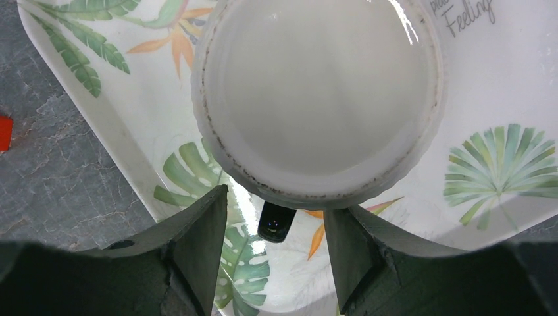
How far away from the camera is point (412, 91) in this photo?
85 millimetres

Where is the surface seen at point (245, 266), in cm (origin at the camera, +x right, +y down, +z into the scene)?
(-2.3, 7.8, 20.8)

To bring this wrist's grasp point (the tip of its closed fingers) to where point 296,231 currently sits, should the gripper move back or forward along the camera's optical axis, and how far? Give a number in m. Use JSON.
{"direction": "forward", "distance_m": 0.049}

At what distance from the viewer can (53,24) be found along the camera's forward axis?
0.624 ft

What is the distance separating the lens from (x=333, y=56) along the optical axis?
0.282 ft

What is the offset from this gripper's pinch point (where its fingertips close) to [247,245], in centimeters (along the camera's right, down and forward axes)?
(-2.0, 4.6, 5.5)

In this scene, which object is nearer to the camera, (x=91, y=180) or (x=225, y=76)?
(x=225, y=76)

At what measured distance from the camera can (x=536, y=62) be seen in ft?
0.552

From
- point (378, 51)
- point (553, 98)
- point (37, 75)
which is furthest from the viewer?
point (37, 75)

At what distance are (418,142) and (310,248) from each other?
0.442 ft

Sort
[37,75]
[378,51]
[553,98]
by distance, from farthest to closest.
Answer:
[37,75] → [553,98] → [378,51]

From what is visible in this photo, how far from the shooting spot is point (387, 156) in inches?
3.41

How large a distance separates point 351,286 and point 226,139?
0.063 metres

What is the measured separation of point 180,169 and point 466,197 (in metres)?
0.193

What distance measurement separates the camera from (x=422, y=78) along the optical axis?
0.084 meters

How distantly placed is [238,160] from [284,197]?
1.9 cm

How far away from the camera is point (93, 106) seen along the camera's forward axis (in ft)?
0.622

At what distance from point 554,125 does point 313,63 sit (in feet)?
0.595

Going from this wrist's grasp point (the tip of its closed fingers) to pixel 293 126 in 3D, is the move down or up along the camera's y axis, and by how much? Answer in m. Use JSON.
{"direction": "up", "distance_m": 0.027}

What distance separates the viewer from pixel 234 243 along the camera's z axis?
0.674 ft

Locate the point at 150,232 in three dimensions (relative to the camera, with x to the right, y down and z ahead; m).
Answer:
(-0.038, 0.022, 0.084)

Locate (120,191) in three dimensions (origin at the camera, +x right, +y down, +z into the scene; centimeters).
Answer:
(-11.8, 2.4, 21.2)

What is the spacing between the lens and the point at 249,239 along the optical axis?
204mm

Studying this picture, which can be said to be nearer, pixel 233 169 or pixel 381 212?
pixel 233 169

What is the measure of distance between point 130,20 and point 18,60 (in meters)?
0.093

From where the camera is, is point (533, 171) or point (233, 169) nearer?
point (233, 169)

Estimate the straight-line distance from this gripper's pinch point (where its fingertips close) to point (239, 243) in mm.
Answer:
76
